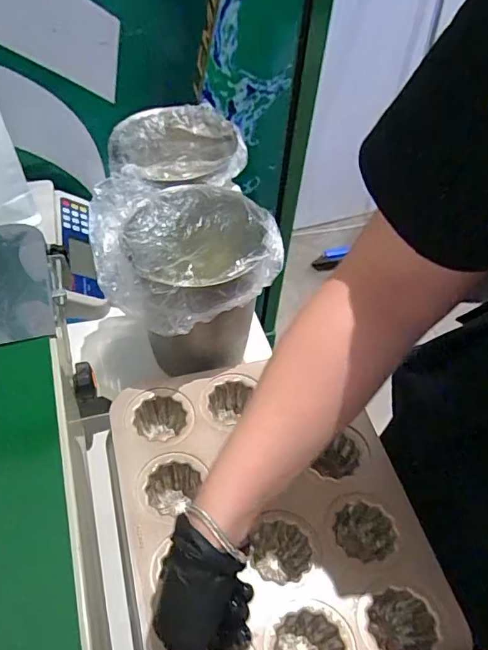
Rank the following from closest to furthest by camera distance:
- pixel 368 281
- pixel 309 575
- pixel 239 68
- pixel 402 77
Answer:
1. pixel 368 281
2. pixel 309 575
3. pixel 239 68
4. pixel 402 77

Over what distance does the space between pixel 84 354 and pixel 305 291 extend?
1268 mm

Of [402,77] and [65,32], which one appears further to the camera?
[402,77]

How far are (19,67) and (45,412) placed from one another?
664 mm

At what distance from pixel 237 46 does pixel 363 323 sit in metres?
0.504

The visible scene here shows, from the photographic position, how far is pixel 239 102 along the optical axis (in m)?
0.735

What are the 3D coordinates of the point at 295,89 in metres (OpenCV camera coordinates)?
(0.067, -0.325, 0.773)

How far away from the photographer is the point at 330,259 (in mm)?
1707

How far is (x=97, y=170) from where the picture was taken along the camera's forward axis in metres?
0.748

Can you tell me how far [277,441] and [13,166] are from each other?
1.611 ft

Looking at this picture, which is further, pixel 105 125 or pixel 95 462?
pixel 105 125

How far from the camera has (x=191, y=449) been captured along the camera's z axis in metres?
0.446

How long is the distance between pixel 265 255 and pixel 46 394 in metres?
0.752

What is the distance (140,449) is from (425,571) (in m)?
0.273

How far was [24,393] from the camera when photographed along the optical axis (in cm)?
97.0

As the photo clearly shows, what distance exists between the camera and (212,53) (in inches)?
26.53

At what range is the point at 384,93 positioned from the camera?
185.7 centimetres

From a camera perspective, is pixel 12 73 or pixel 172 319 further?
pixel 12 73

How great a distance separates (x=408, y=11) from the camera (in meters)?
1.646

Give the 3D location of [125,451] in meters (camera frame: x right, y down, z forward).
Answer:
(-0.117, 0.126, 0.438)

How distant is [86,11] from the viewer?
0.607 metres

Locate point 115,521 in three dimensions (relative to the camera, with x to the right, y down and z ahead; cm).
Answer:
(-13.5, 20.8, 45.8)

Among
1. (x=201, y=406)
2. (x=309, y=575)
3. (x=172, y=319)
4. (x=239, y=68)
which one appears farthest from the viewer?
(x=239, y=68)
